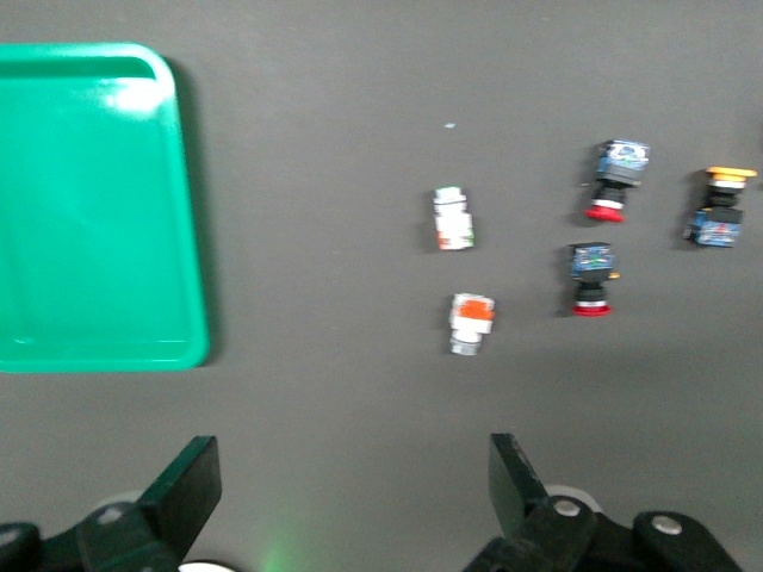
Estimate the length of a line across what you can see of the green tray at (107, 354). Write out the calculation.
True span ≈ 33.7 cm
Edge pixels: (104, 43), (104, 372)
Span in the image = 372 − 43 = 329 px
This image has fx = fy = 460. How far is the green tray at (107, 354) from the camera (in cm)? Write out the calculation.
Depth = focal length × true span ÷ span in the image = 460 × 33.7 ÷ 329 = 47.1 cm
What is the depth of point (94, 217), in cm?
49.5
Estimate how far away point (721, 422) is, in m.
0.546
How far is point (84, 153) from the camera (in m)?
0.478
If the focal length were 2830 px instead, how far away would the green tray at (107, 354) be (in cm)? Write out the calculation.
Depth = focal length × true span ÷ span in the image = 2830 × 33.7 ÷ 329 = 289.9 cm
